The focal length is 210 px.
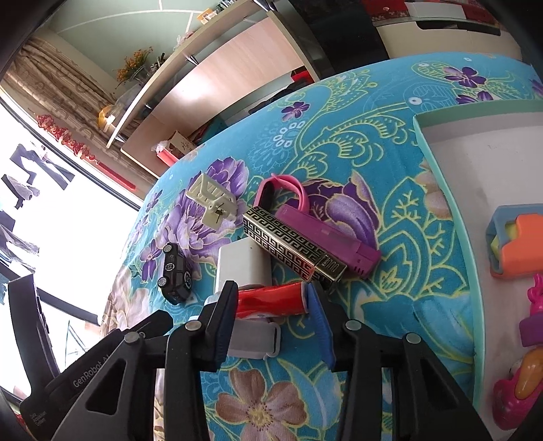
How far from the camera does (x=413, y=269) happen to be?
0.099 metres

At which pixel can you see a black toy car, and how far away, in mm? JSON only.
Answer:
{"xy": [174, 273], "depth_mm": 192}

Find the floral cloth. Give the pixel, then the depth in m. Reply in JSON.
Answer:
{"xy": [390, 102], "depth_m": 0.158}

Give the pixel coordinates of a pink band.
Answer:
[284, 186]

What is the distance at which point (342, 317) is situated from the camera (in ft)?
0.269

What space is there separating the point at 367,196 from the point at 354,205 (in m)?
0.012

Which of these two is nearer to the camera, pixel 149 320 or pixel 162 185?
pixel 149 320

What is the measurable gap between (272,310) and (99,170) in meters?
1.550

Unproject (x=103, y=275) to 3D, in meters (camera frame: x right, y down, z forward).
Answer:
(-1.254, 0.318, 1.160)

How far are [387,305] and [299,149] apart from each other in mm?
167

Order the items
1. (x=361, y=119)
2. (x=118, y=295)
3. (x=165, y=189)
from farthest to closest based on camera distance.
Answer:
(x=165, y=189) → (x=118, y=295) → (x=361, y=119)

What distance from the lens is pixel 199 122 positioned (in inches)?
53.37

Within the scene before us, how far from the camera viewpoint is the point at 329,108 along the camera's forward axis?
0.205m

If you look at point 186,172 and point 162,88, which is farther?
point 162,88

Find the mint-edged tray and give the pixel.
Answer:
[475,169]

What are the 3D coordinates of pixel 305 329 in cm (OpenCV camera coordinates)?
(2.2, 6.1, 12.1)

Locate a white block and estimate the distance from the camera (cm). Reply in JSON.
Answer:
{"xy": [243, 263], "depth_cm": 14.6}

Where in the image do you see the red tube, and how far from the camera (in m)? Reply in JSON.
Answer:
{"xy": [271, 300], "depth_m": 0.120}

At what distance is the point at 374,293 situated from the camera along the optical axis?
0.354 feet

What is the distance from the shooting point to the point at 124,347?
2.29 inches

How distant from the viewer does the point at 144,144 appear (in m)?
1.185

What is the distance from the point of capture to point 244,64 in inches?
37.34

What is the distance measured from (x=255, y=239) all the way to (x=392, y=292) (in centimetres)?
9.9
